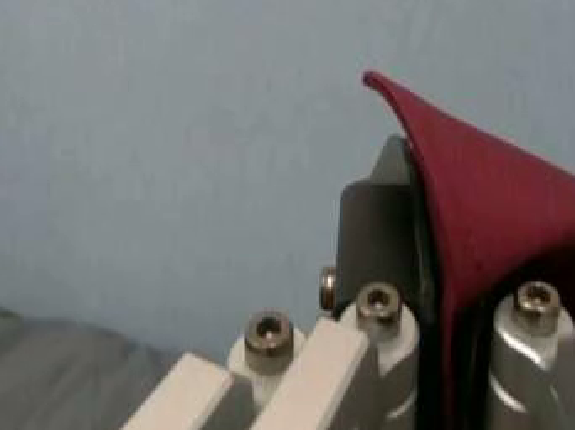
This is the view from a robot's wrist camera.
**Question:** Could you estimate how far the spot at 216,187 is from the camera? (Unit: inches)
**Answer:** 20.8

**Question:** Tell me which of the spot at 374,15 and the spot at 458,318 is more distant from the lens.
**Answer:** spot at 374,15

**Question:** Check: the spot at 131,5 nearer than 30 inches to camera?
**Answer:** Yes

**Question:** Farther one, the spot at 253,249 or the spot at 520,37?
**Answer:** spot at 253,249

